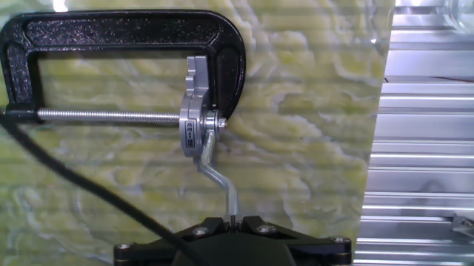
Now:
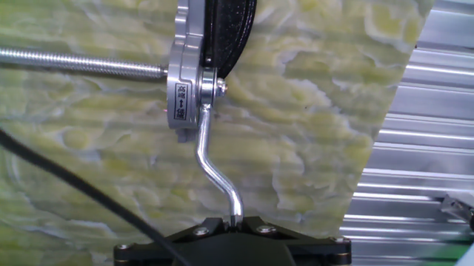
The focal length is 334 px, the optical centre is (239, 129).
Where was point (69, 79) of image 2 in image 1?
[118, 130]
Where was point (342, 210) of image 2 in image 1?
[353, 233]
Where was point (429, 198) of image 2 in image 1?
[440, 219]
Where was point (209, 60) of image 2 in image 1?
[214, 105]
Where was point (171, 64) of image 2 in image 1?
[182, 109]
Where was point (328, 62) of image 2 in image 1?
[312, 100]
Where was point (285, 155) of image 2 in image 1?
[291, 181]
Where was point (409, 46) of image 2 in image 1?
[379, 81]
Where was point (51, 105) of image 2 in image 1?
[105, 150]
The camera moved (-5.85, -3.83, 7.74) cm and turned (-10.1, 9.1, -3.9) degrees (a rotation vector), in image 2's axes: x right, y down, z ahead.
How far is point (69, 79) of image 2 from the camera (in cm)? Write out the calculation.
Match in image 1: (118, 130)
Lens distortion: small
Without the rotation = (118, 130) rotated by (10.1, -9.1, 3.9) degrees = (53, 57)
Parallax in y = 57 - 79 = -22 px
Pixels from centre = 57 - 129 = -72 px
Depth = (focal length * move down - pixels from centre * move ahead) / parallax = (334 * (-3.83) - (-72) * 7.74) / (-22) = (-1279.22 - (-557.28)) / (-22) = -721.94 / (-22) = 32.8 cm
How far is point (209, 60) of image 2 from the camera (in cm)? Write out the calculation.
Match in image 1: (214, 105)
Lens distortion: small
Without the rotation = (214, 105) rotated by (10.1, -9.1, 3.9) degrees = (162, 39)
Parallax in x = 162 - 209 = -47 px
Pixels from centre = 162 - 239 = -77 px
Depth = (focal length * move right - pixels from centre * move ahead) / parallax = (334 * (-5.85) - (-77) * 7.74) / (-47) = (-1953.9 - (-595.98)) / (-47) = -1357.92 / (-47) = 28.9 cm
